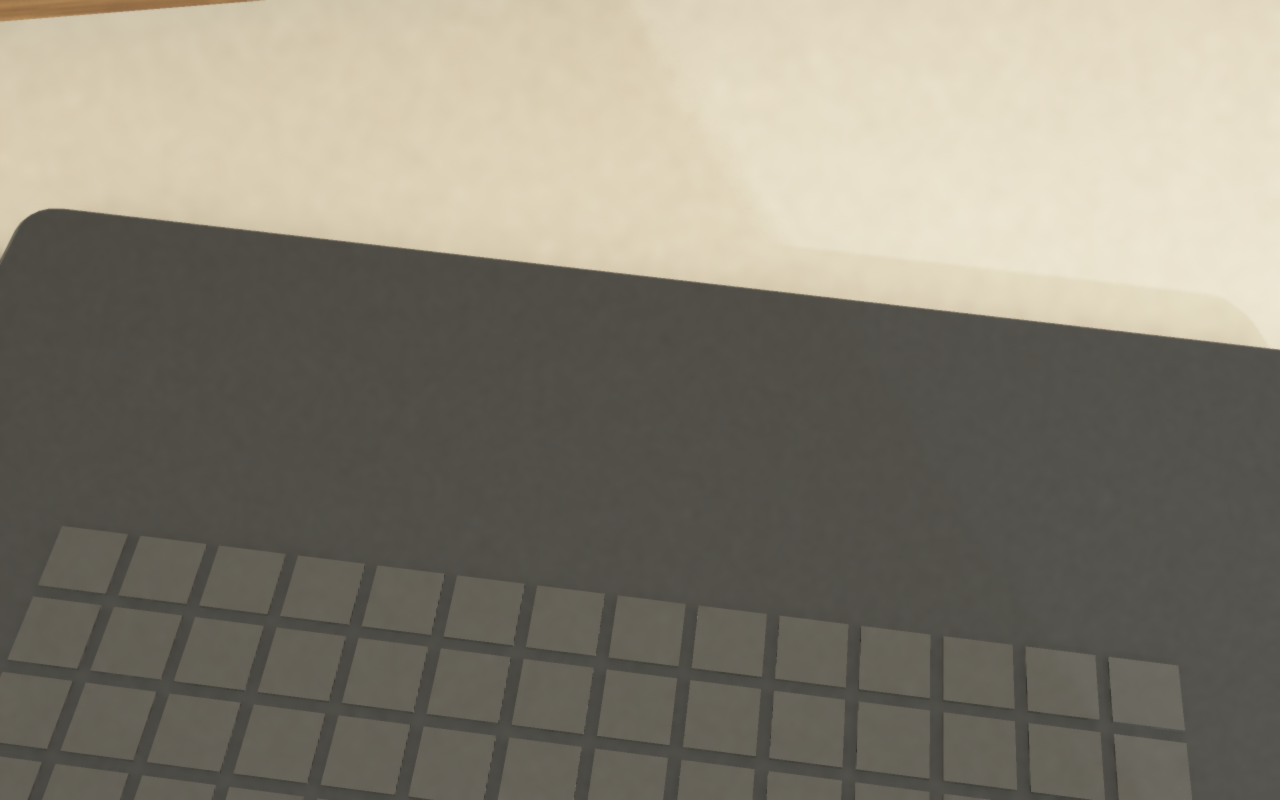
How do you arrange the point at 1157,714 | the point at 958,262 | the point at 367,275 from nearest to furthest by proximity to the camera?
the point at 1157,714
the point at 367,275
the point at 958,262

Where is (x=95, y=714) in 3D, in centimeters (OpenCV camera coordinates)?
(-11.9, 6.9, 32.1)

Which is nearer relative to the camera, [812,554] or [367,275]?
[812,554]

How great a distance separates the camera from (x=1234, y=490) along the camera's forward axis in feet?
1.204

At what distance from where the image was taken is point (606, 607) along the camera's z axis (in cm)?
34.2

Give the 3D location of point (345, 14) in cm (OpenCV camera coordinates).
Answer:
(-9.6, -12.6, 47.8)

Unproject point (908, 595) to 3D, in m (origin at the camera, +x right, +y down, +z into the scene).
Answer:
(0.063, 0.046, 0.346)

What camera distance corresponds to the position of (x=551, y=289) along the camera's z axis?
1.304ft

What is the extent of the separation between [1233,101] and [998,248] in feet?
0.352

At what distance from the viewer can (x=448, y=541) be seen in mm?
350

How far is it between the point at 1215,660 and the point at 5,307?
1.037ft

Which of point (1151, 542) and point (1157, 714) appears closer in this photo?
point (1157, 714)

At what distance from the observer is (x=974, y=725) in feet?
1.072

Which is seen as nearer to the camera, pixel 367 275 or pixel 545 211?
pixel 367 275

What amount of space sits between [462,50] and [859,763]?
26.5 centimetres

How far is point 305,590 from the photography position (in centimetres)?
34.0

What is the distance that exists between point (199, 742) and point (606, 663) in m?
0.090

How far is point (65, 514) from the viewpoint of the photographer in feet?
1.152

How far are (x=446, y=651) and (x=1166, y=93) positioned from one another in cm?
29.7

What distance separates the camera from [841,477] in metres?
0.365

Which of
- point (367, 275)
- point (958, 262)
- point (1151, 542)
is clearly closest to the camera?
point (1151, 542)

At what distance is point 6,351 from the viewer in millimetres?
379

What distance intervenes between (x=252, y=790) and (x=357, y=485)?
0.259ft
